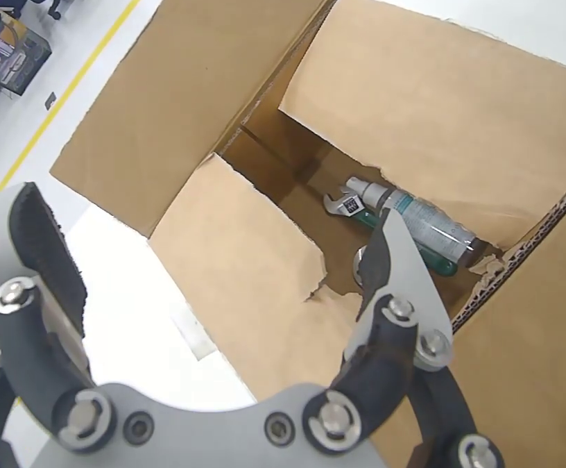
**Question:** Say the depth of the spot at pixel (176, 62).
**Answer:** 0.301 m.

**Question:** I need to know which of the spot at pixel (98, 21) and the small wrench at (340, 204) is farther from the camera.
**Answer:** The spot at pixel (98, 21).

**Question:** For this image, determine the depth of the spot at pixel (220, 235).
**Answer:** 0.299 m.

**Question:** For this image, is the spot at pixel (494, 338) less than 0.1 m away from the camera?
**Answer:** No.

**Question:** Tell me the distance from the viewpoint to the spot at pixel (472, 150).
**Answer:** 0.240 m.

